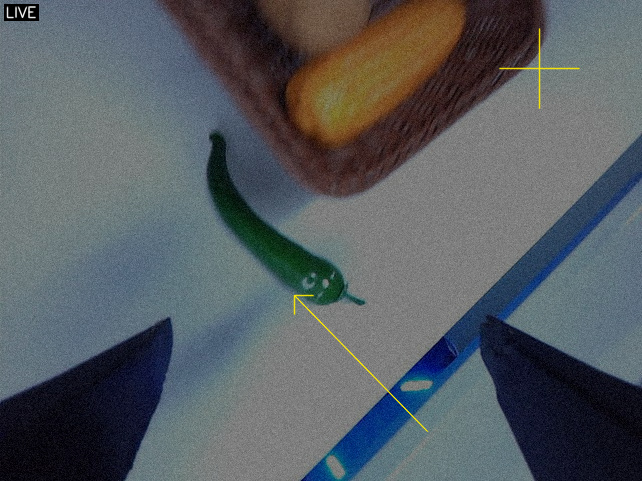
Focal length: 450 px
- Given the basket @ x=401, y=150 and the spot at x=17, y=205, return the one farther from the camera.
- the spot at x=17, y=205
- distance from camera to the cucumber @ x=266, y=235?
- about 30.8 centimeters
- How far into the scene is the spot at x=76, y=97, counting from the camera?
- about 35.3 centimeters
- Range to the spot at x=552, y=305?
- about 37.6 centimeters
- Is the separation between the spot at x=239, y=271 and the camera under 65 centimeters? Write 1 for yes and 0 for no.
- 1
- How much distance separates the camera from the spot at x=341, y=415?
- about 32.9 centimeters
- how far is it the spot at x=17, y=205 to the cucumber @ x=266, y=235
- about 17.9 centimeters
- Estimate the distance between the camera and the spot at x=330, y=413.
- about 32.8 centimeters
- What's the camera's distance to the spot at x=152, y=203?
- about 33.8 centimeters
